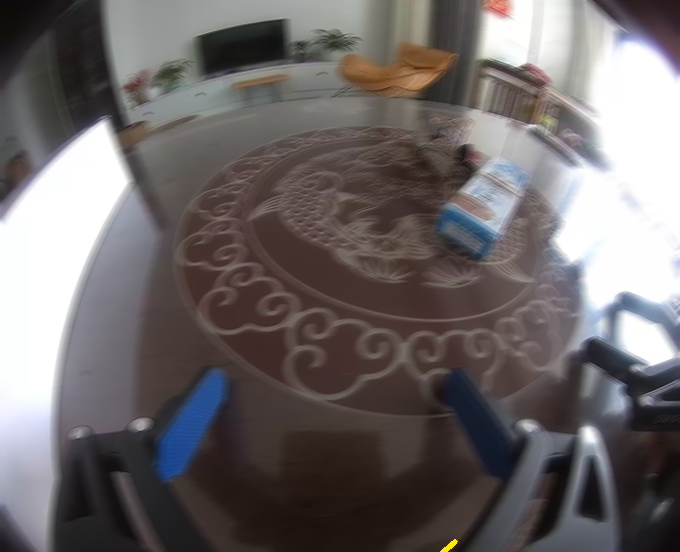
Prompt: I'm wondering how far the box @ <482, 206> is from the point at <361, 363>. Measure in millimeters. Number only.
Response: 136

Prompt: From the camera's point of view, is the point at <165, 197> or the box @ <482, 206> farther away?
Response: point at <165, 197>

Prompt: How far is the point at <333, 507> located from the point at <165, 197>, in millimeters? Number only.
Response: 277

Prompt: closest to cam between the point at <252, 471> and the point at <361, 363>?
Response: point at <252, 471>

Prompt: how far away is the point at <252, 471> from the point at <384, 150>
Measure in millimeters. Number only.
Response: 296

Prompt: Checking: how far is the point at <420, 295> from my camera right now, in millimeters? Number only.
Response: 142

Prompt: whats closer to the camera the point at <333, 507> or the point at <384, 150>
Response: point at <333, 507>

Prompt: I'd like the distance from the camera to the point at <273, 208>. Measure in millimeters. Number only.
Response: 186

